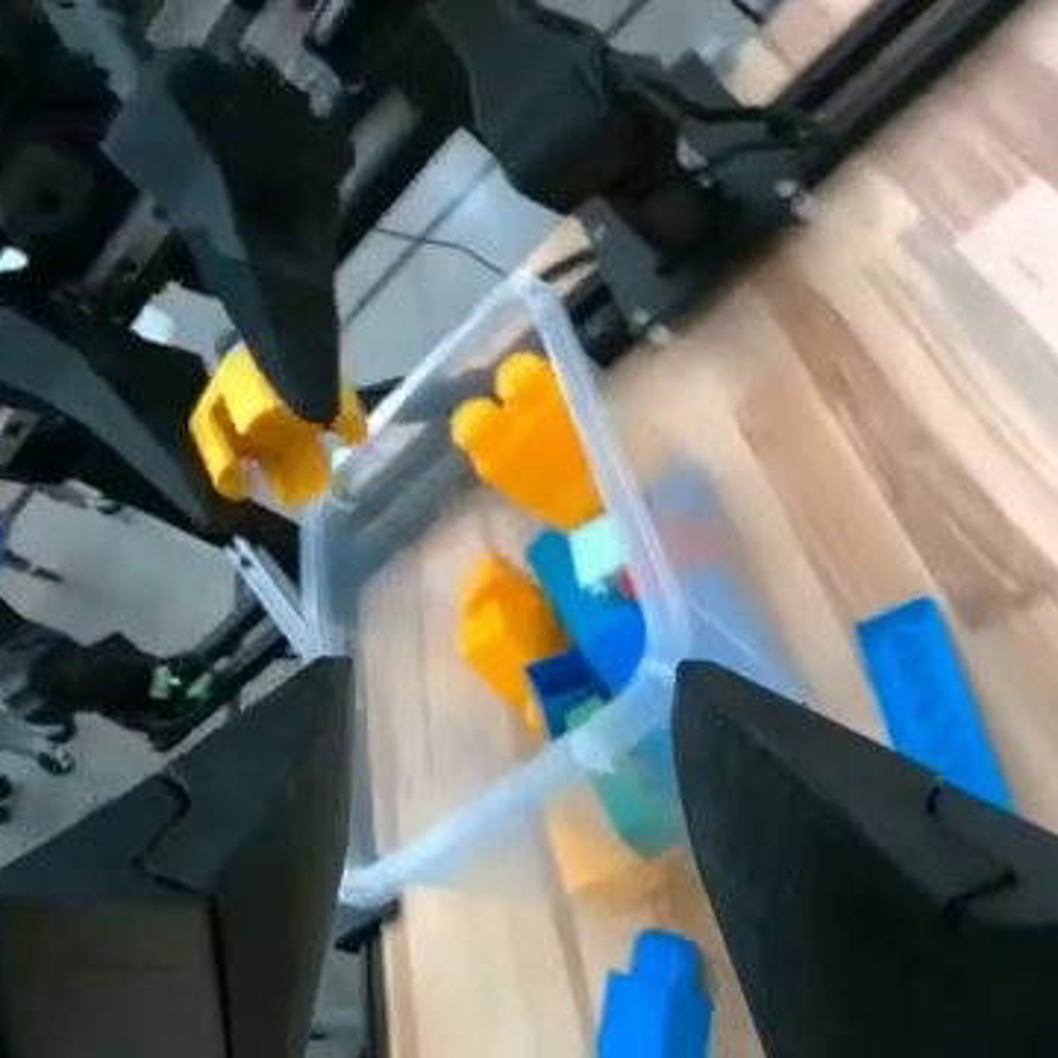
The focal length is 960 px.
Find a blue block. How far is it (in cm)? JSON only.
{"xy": [656, 1009], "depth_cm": 37.7}
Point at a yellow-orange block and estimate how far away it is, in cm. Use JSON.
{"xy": [515, 430], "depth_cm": 47.0}
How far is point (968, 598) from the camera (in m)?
0.38
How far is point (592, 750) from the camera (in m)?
0.30
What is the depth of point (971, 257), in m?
0.45
